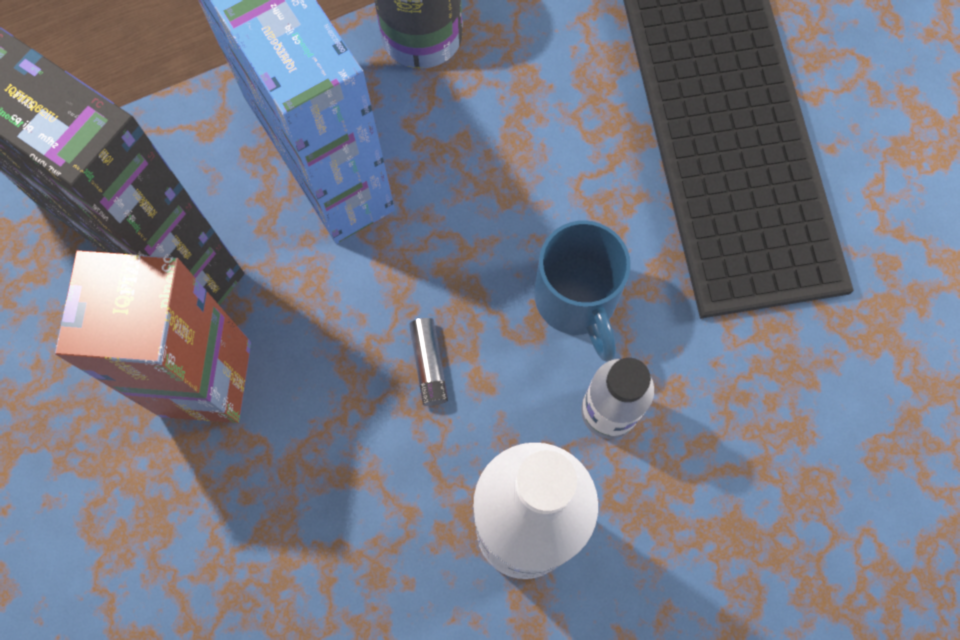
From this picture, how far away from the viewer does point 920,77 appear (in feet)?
2.908

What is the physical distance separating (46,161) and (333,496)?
0.347 m

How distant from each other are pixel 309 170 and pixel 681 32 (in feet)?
1.264

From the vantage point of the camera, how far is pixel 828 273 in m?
0.815

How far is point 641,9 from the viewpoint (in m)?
0.892

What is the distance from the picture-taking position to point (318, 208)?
79.7cm

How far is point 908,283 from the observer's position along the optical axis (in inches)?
32.67

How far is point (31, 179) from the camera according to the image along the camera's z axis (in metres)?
0.682

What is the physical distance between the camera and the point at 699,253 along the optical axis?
824 mm

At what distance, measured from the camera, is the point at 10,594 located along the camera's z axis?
2.496 ft

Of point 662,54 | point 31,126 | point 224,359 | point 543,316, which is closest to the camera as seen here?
point 31,126

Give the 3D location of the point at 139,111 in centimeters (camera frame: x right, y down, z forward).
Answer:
(-30.8, -18.9, 88.2)

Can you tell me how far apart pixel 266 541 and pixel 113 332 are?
24.1 cm

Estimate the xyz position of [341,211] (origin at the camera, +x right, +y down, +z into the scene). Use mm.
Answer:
(-113, -88, 793)

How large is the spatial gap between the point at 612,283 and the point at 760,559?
0.252 meters

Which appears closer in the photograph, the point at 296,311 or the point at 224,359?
the point at 224,359

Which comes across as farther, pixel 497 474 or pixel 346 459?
pixel 346 459
